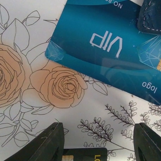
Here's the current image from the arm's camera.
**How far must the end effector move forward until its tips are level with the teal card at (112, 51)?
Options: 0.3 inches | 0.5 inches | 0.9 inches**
0.9 inches

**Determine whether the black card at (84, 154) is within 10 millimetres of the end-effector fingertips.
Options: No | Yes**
No

